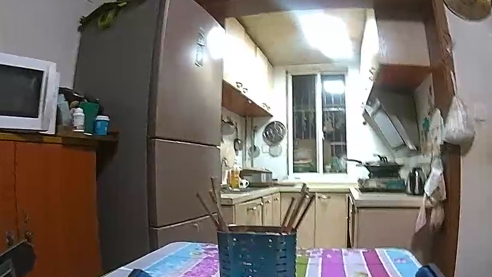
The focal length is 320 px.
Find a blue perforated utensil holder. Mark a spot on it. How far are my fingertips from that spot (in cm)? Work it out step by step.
Where the fingertips would meet: at (287, 270), depth ~ 12.9 cm
Blue perforated utensil holder: at (258, 257), depth ~ 55.6 cm
Forward = object depth - fingertip depth = 55.6 - 12.9 = 42.7 cm
Right of the fingertips ~ -4.8 cm
Down from the fingertips ~ 9.6 cm
Distance = sqrt(forward**2 + right**2 + down**2) = sqrt(42.7**2 + (-4.8)**2 + 9.6**2) = 44.0 cm
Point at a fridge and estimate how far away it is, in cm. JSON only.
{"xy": [152, 71], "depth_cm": 113.9}
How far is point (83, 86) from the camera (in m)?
1.27
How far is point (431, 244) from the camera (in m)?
1.84
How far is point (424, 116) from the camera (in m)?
2.19
